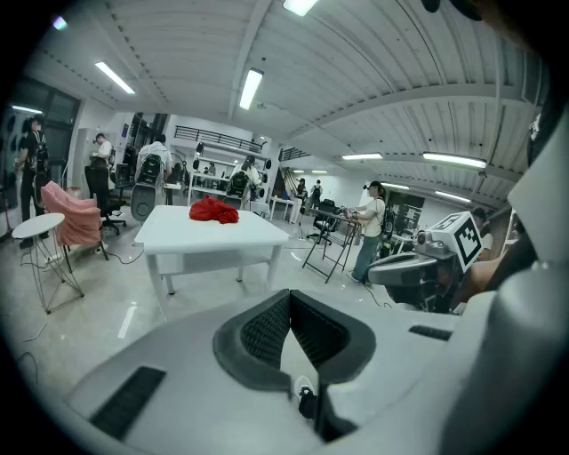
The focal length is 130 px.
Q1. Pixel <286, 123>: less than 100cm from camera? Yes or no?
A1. no

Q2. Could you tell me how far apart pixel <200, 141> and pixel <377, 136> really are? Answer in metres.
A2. 4.200m

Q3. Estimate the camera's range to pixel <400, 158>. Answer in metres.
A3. It's about 2.708m away.

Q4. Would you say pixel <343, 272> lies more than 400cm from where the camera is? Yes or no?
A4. no

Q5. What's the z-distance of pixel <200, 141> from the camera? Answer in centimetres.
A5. Around 263.7cm.

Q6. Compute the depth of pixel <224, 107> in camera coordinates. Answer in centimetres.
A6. It's roughly 262.9cm from the lens.

